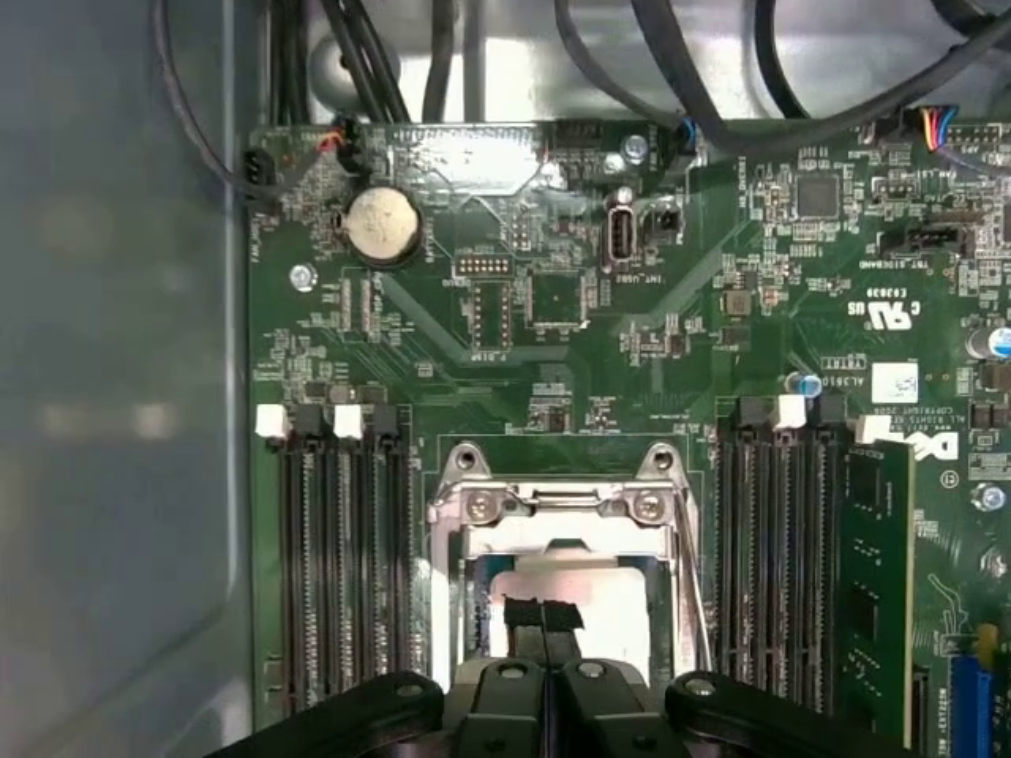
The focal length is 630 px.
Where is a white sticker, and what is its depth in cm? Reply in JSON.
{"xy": [893, 384], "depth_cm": 17.8}
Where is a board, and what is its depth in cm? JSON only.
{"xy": [522, 316], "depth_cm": 18.0}
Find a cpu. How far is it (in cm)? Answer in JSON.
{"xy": [608, 592], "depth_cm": 17.2}
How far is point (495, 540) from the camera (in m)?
0.175
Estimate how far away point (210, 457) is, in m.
0.164
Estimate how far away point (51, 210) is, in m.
0.108
